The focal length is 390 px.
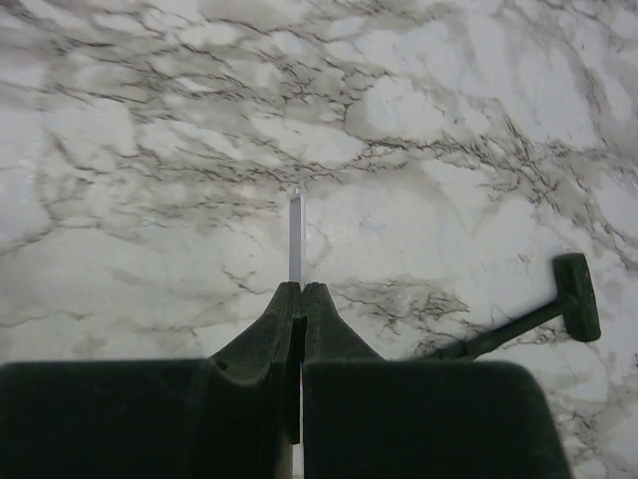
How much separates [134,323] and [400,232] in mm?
178

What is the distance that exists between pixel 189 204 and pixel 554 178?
294 millimetres

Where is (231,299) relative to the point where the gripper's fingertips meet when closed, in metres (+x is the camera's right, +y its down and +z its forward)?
(-0.048, 0.015, 0.087)

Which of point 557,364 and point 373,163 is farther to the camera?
point 557,364

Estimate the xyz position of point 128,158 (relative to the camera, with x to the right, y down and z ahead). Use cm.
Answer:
(-10.7, -4.6, 21.6)

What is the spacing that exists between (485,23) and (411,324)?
0.239 m

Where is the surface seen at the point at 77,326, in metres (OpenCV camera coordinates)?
(-0.131, 0.046, 0.208)

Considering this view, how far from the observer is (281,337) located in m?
0.091

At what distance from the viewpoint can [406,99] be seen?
0.277 m

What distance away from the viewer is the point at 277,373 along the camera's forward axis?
0.068 meters

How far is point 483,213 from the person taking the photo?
302 millimetres

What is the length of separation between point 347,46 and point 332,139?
64 millimetres

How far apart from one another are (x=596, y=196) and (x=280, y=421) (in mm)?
385

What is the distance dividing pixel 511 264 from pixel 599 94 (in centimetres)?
18.3

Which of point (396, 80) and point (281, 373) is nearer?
point (281, 373)

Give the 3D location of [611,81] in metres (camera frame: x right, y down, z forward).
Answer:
(0.264, -0.146, 0.352)

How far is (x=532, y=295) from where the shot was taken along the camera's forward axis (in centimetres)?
32.0

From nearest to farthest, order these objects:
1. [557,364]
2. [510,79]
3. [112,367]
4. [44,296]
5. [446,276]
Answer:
1. [112,367]
2. [44,296]
3. [446,276]
4. [510,79]
5. [557,364]

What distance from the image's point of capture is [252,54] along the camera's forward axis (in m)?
0.239

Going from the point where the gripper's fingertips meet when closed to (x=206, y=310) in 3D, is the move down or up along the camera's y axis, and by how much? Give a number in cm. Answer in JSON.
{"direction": "down", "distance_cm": 2.1}

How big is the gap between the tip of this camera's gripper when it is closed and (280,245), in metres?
0.100

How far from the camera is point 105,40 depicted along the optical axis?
21.1 cm

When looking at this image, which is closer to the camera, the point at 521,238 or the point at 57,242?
the point at 57,242

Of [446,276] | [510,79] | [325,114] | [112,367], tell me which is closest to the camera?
[112,367]

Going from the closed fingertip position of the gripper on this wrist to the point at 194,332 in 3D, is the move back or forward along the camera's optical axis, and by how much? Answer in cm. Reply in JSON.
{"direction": "forward", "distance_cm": 8.0}

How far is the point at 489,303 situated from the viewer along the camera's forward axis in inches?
12.00

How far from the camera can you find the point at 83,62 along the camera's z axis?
0.681 ft
